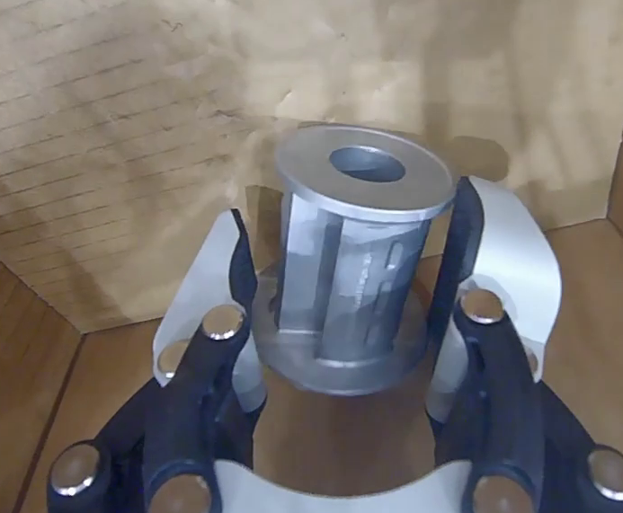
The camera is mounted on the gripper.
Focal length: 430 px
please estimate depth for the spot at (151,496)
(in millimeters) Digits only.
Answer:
69
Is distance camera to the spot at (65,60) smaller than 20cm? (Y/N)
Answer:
Y
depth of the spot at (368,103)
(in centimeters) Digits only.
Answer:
12.1
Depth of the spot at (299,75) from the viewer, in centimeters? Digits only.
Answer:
11.4
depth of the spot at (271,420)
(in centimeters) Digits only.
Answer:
15.4
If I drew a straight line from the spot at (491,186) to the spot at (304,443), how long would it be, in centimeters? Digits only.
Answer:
9.6
